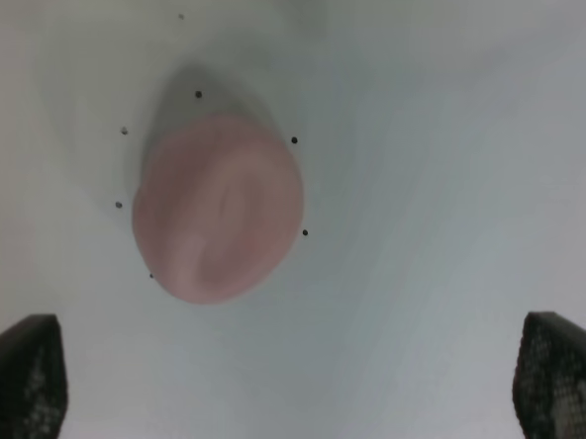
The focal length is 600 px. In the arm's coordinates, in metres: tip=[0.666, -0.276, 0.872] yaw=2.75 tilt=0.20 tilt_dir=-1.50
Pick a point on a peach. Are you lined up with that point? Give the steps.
Peach: pixel (217, 219)
Spot straight below the gripper: (293, 223)
Offset right in the picture ≈ -0.026 m
Offset up in the picture ≈ 0.005 m
Picture right, in the arm's axes = (cos(yaw), sin(yaw)) = (cos(2.75), sin(2.75)) = (-0.924, 0.382)
Picture up, in the arm's axes = (-sin(yaw), cos(yaw)) = (-0.382, -0.924)
Move = offset right × picture right + offset up × picture up = -0.026 × (-0.924, 0.382) + 0.005 × (-0.382, -0.924) = (0.022, -0.015) m
Goal = tip + move = (0.666, -0.276) + (0.022, -0.015) = (0.688, -0.291) m
Distance to move = √(0.022² + (-0.015)²) = 0.027 m
Lined up (within 0.02 m)? 0.027 ≥ 0.02, so no
